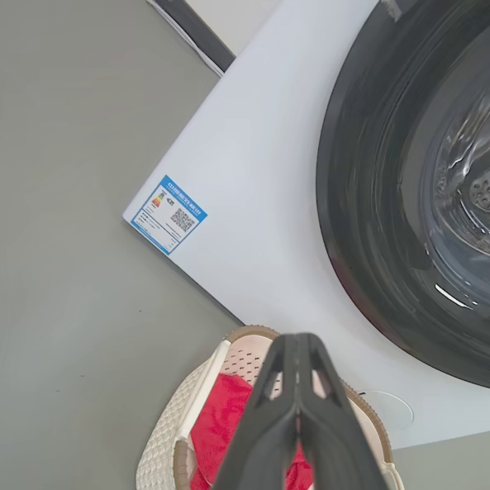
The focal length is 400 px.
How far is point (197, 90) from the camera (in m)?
0.856
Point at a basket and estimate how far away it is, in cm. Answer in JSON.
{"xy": [166, 463], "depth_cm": 38.0}
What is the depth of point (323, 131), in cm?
38.3
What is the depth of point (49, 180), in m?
0.547
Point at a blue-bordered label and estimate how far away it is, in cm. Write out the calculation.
Position in the image: (169, 216)
Opposite edges: (148, 199), (187, 235)
Apparent size = sqrt((187 - 148)^2 + (235 - 199)^2) = 53 px
Physical size: about 7.1 cm
Depth = focal length * physical size / apparent size = 400 * 7.1 / 53 = 53.6 cm
